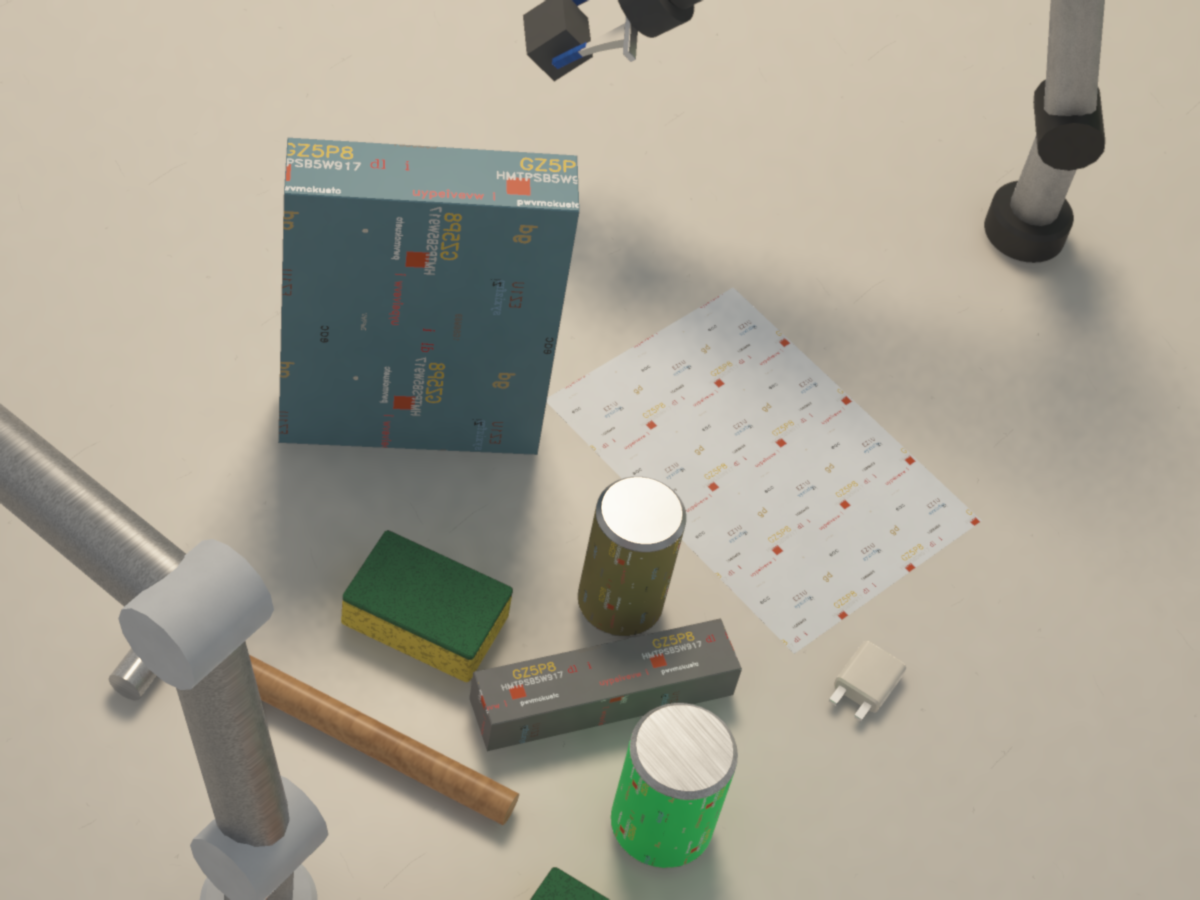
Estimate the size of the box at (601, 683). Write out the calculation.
Physical size ≈ 19.7 cm
Edge pixels: (474, 713), (735, 653)
Size in the image = √((735 − 474)² + (713 − 653)²) = 268 px
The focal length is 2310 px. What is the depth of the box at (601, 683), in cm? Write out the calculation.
Depth = focal length × physical size / size in the image = 2310 × 19.7 / 268 = 169.8 cm
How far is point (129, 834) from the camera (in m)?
1.59
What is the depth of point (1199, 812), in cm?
170.7
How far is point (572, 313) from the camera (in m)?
1.92
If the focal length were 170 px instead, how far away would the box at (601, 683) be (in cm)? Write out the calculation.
Depth = focal length × physical size / size in the image = 170 × 19.7 / 268 = 12.5 cm
